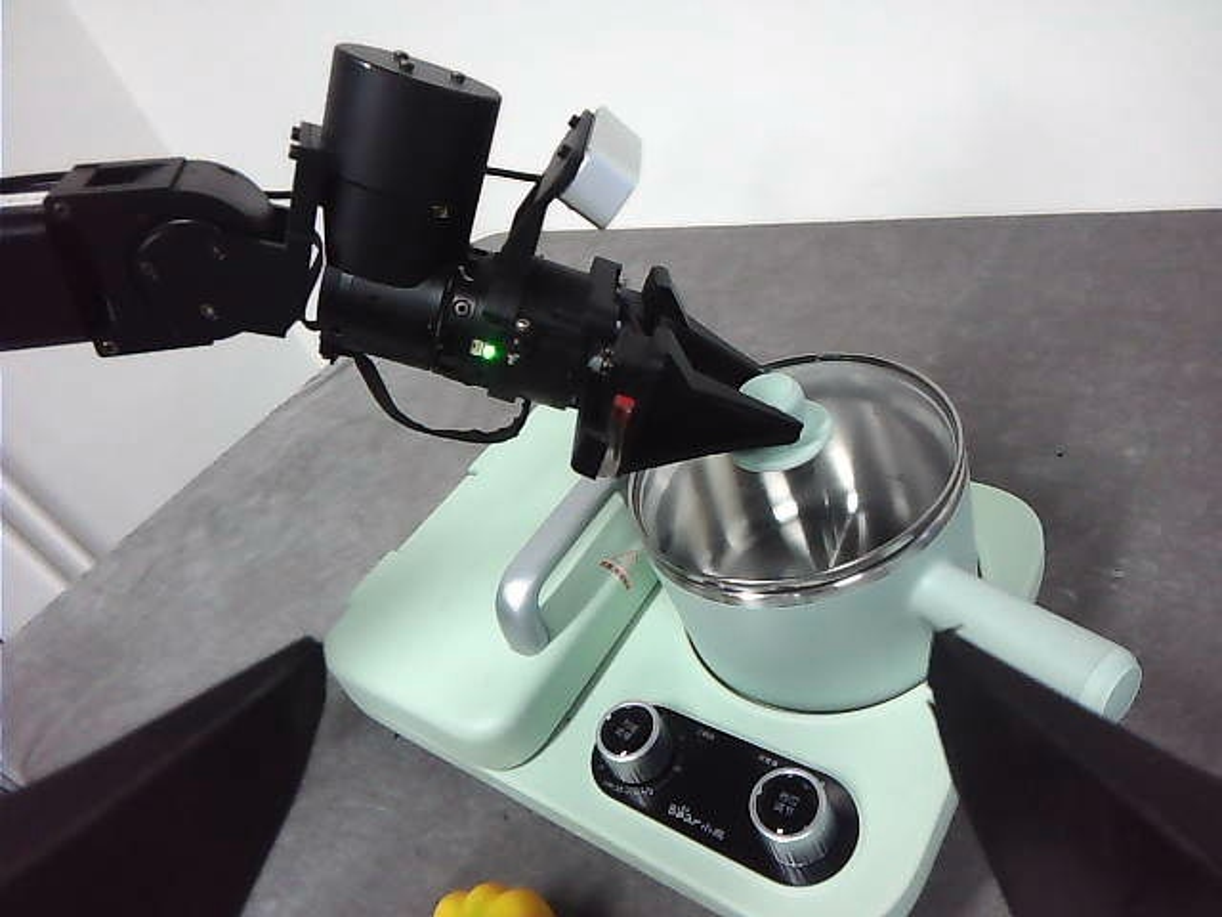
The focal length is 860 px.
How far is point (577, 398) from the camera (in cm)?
35.0
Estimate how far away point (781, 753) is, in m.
0.393
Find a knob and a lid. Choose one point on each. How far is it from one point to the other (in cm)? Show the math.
Knob: pixel (634, 740), depth ≈ 40.3 cm
Lid: pixel (718, 549), depth ≈ 39.6 cm
Difference in the image plane ≈ 9.8 cm
Depth difference = 40.3 - 39.6 = 0.7 cm
Straight-line distance = √(difference in the image plane² + depth difference²) = √(9.8² + 0.7²) = 9.8 cm
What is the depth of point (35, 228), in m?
0.288
